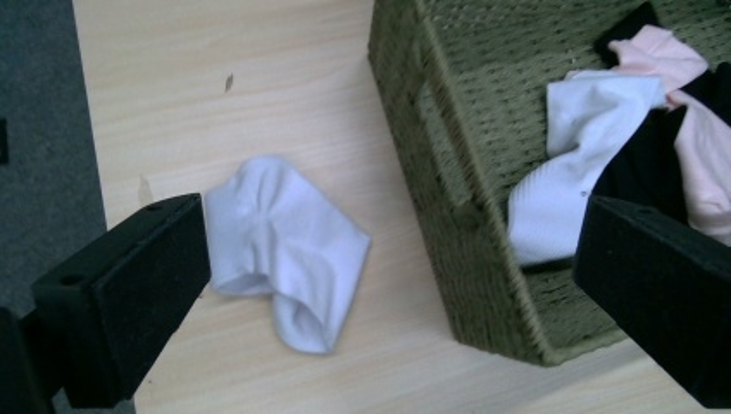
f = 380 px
Q1. What is the maximum extent of the white cloth near (288, 245), in centimeters? Answer in JSON.
A1. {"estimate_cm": 13.2}

Q2. Find the true width of the white cloth near (288, 245). Use centimeters. Answer in JSON.
A2. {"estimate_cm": 8.9}

Q3. Along the viewing direction, how far away is the white cloth near (288, 245), in centimeters? Answer in JSON.
A3. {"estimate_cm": 27.1}

